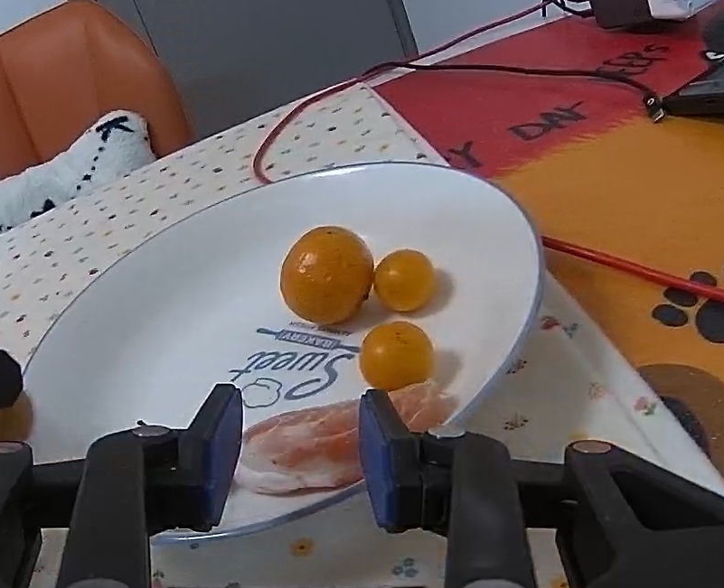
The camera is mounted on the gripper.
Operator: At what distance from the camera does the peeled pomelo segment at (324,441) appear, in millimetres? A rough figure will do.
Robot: 189 millimeters
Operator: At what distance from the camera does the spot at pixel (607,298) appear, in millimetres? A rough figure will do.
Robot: 248 millimeters
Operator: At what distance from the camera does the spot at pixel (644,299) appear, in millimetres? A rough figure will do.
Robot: 240 millimeters
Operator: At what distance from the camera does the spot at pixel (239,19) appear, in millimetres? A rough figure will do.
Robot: 1754 millimeters
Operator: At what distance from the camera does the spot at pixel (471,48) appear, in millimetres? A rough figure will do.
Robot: 553 millimeters
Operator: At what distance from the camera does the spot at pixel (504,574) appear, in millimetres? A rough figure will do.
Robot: 64 millimeters
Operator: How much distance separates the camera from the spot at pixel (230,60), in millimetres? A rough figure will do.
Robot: 1805 millimeters
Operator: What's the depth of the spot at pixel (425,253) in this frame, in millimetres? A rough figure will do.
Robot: 276 millimeters
